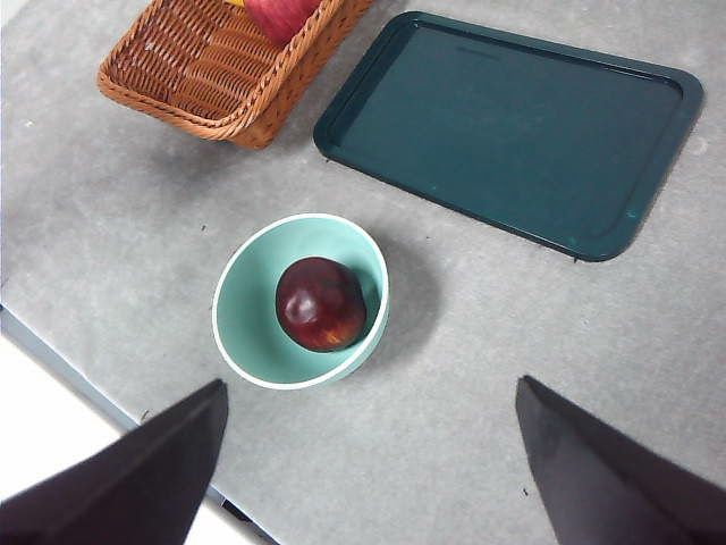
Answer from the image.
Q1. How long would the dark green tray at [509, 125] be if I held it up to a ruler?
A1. 271 millimeters

